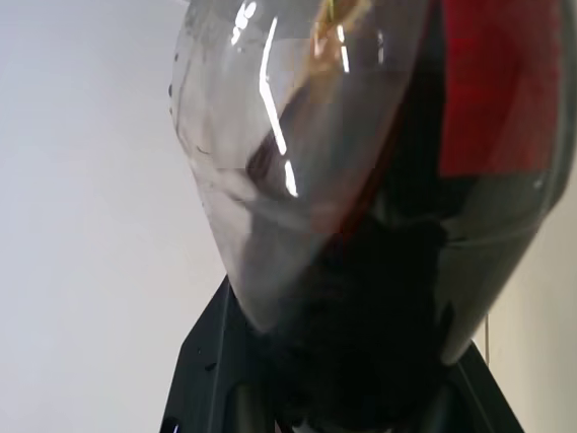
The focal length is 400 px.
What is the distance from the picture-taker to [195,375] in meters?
0.062

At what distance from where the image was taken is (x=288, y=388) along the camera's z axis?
0.064 m

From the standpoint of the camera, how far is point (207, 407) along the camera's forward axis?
58mm

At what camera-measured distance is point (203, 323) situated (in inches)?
2.81

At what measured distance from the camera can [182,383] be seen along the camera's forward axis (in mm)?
62

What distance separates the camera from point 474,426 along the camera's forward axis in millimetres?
62

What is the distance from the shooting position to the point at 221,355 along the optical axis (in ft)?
0.211

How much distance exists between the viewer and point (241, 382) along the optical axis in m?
0.062
